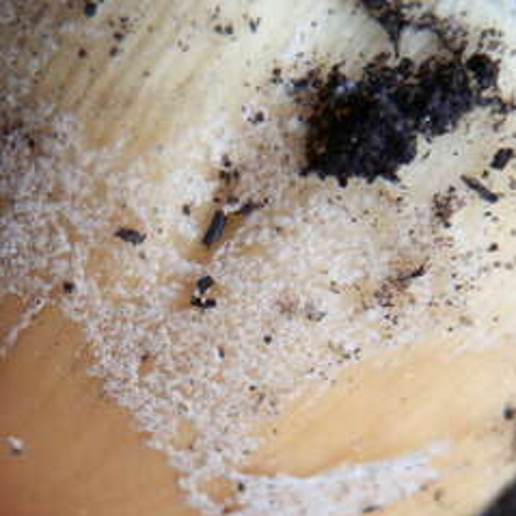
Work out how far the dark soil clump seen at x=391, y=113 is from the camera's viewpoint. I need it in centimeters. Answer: about 8.1 centimeters
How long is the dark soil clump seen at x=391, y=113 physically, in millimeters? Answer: about 11 millimeters
